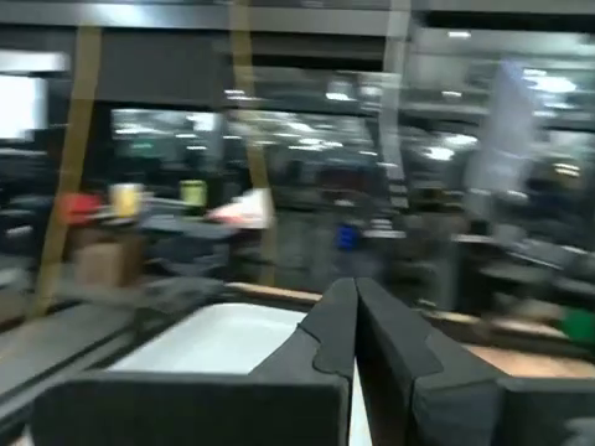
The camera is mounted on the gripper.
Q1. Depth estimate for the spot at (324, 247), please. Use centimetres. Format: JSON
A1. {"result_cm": 301.9}

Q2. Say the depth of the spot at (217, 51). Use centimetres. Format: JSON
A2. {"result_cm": 302.7}

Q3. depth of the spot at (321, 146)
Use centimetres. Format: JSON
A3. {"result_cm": 299.5}

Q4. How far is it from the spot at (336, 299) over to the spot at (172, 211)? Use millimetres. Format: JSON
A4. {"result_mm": 2439}

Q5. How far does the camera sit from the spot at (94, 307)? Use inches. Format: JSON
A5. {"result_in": 121.1}

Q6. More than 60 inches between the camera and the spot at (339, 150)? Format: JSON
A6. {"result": true}

